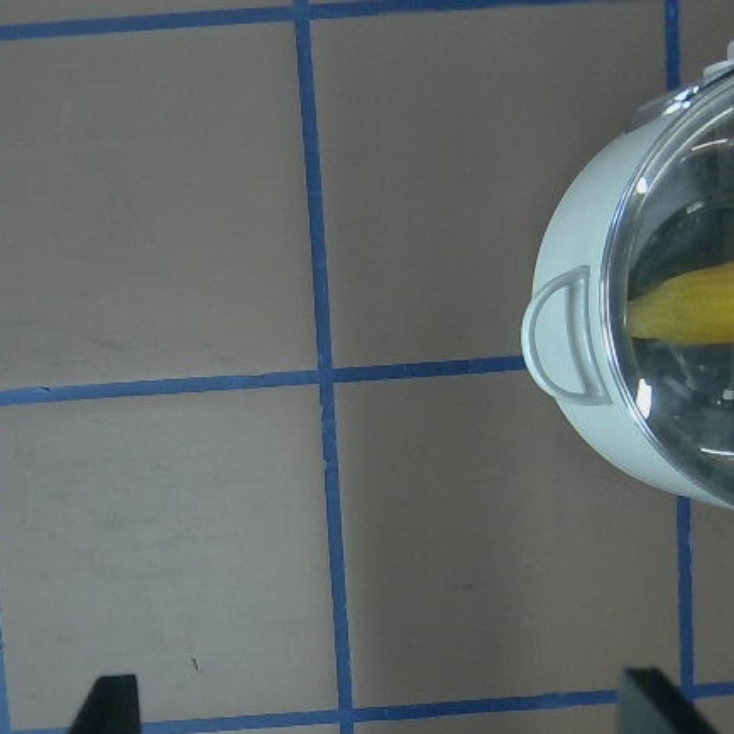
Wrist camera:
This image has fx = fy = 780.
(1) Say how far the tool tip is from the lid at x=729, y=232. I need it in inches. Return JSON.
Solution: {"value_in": 17.5}
